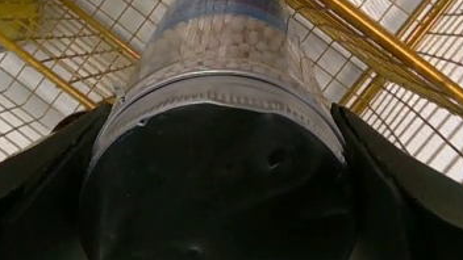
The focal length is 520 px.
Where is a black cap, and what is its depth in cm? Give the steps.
Pixel: (216, 221)
Edge pixels: (82, 200), (353, 241)
Apparent size = √((353 - 82)² + (241 - 200)²) = 274 px
Real size ≈ 5.5 cm
Depth = focal length × real size / apparent size = 520 × 5.5 / 274 = 10.4 cm
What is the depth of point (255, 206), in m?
0.10
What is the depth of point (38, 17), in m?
0.29
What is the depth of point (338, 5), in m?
0.13
